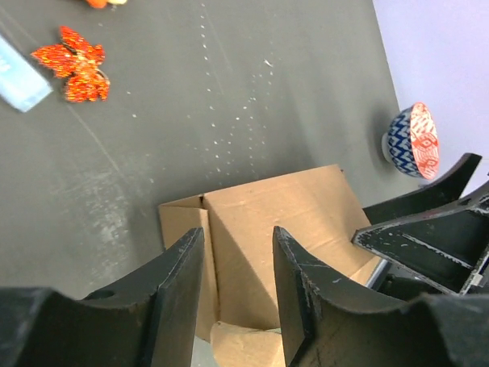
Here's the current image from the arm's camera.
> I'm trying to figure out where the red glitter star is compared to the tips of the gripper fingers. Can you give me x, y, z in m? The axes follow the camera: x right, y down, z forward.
(-0.099, -0.103, 0.043)
